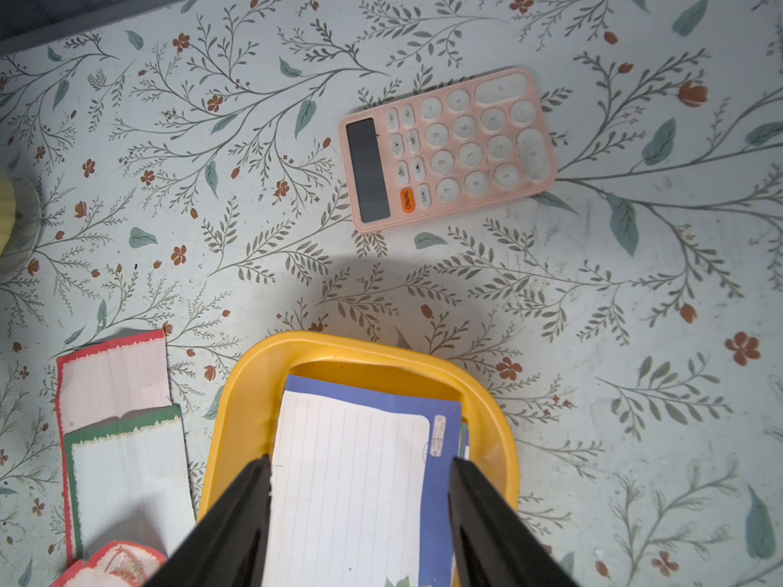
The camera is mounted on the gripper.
sideways offset of the calculator from fingertips (mm; positive means right):
+58
forward gap from fingertips along the approach axis to the calculator (mm):
191
